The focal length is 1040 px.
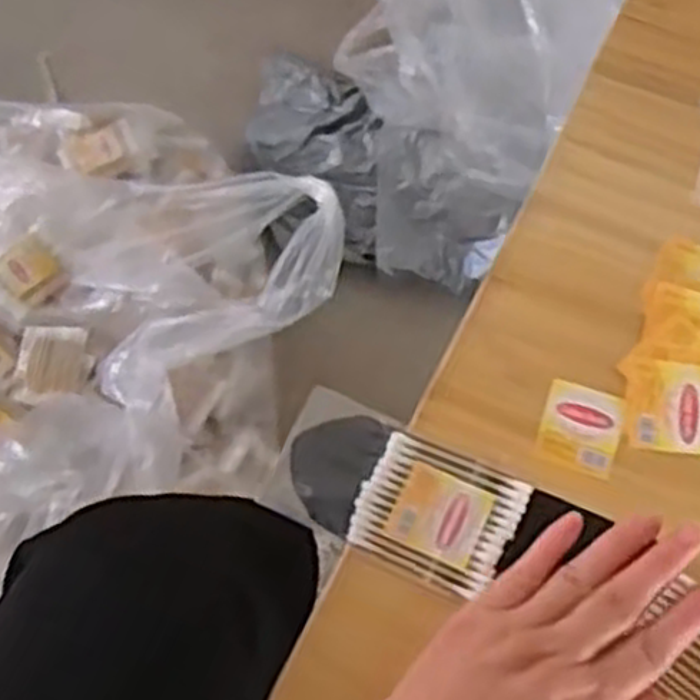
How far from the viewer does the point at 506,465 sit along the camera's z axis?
519 mm

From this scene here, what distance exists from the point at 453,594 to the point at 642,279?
192mm

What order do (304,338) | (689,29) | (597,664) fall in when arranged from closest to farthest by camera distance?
1. (597,664)
2. (689,29)
3. (304,338)

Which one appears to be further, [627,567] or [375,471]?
[375,471]

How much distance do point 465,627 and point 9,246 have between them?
66.8 centimetres

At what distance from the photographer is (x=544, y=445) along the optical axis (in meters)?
0.52

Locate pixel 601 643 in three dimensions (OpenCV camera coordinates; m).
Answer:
(0.107, 0.123, 0.444)

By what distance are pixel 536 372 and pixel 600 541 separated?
0.325 ft

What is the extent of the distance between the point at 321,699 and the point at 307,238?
0.42m

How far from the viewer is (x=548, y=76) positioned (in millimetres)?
787

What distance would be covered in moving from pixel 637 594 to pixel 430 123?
0.65 metres

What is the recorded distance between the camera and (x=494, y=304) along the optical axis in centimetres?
54.3

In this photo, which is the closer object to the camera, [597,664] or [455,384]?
[597,664]

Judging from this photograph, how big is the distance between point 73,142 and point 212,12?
12.39 inches

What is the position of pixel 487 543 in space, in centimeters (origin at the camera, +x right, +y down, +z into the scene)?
(6.7, 9.3, 50.7)

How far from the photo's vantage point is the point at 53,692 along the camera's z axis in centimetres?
47.7

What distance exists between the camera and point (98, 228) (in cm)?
100.6

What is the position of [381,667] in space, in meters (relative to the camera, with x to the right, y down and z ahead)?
(0.015, 0.147, 0.490)

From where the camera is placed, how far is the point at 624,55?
0.59 meters

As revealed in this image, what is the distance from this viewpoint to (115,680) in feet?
1.57

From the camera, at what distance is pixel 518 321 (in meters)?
0.54

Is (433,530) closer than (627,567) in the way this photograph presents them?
No

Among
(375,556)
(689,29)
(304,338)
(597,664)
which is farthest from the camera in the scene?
(304,338)
